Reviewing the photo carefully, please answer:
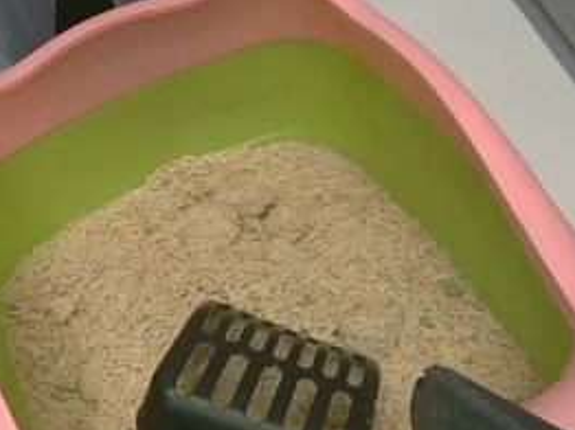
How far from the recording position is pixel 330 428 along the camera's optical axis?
0.353 meters

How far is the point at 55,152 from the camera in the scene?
1.632 ft

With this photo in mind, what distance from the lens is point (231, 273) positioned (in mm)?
494

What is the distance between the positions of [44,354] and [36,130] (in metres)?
0.128

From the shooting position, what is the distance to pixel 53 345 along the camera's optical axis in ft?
1.549

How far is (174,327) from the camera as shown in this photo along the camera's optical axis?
0.469 meters

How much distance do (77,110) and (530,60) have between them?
293 mm

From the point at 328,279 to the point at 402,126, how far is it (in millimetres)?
93

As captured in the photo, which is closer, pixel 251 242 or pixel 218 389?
pixel 218 389

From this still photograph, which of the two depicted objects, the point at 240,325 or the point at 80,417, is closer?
the point at 240,325

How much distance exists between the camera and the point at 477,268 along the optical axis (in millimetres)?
461

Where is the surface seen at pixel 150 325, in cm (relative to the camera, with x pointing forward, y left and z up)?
(47.3, 7.7, -6.2)

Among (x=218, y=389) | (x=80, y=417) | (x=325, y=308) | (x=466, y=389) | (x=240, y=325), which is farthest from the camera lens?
(x=325, y=308)

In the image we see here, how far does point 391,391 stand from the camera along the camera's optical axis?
0.434 meters

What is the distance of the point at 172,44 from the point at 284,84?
79mm

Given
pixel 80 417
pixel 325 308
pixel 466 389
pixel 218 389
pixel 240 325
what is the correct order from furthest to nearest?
pixel 325 308 → pixel 80 417 → pixel 240 325 → pixel 218 389 → pixel 466 389

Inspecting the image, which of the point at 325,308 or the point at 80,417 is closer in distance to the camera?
the point at 80,417

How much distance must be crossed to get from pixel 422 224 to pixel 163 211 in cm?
15.6

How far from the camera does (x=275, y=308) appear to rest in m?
0.476

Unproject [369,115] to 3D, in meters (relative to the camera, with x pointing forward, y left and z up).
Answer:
(0.508, -0.046, 0.057)

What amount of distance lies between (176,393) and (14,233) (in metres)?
0.205

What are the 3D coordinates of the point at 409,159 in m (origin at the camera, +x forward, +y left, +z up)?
(0.493, -0.066, 0.030)

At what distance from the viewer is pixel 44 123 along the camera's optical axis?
18.91 inches
